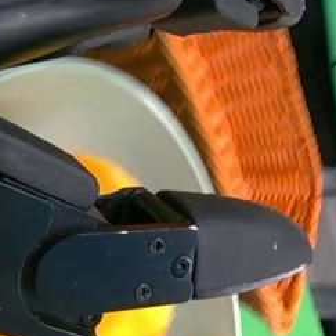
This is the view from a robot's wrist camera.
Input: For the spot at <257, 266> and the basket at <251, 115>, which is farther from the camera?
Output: Farther: the basket at <251, 115>
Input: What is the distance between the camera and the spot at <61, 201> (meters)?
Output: About 0.081 meters.
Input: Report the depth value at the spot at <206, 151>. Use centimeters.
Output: 26.6 centimeters or so.
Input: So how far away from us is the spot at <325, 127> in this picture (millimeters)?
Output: Close to 907 millimeters.
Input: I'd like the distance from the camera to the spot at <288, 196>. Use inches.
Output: That's 17.7 inches.
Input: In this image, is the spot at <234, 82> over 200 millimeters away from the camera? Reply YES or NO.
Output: YES.
